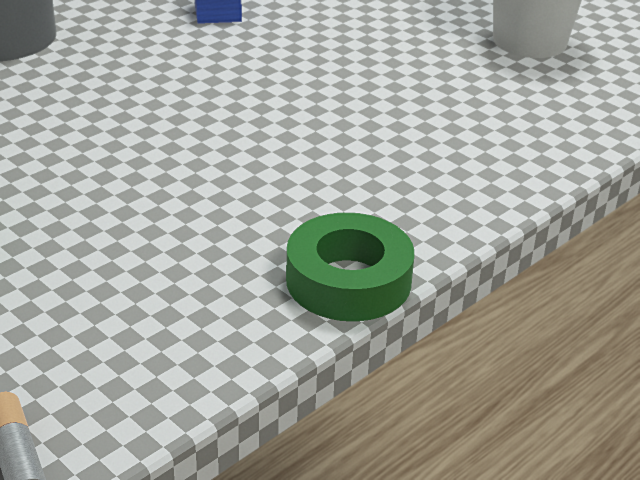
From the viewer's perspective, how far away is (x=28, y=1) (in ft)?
2.28

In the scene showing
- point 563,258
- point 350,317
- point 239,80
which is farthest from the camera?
point 563,258

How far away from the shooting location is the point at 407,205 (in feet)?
1.94

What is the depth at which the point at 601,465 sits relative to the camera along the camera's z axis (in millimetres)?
1577

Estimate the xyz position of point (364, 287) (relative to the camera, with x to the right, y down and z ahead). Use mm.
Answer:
(20, 21, 503)

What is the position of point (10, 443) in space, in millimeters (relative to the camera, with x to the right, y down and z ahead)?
(-118, 77, 428)

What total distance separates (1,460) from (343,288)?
6.45 inches

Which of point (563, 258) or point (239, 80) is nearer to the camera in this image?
point (239, 80)

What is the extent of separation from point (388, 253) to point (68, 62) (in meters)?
0.29

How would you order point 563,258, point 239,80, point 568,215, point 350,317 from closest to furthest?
point 350,317
point 568,215
point 239,80
point 563,258

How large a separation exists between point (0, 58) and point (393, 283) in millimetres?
332

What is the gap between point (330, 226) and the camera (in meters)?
0.54

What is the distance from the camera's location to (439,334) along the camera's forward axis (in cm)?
179.1

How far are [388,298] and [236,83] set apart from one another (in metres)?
0.23

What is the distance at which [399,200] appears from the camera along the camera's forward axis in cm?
59.4

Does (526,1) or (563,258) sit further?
(563,258)

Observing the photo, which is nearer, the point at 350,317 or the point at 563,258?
the point at 350,317

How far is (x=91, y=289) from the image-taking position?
52.6cm

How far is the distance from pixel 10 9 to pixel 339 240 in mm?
284

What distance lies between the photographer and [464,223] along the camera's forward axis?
0.58 meters

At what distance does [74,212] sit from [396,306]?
0.18m

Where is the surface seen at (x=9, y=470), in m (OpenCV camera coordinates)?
(-0.116, 0.086, 0.419)

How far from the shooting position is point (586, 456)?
1589mm
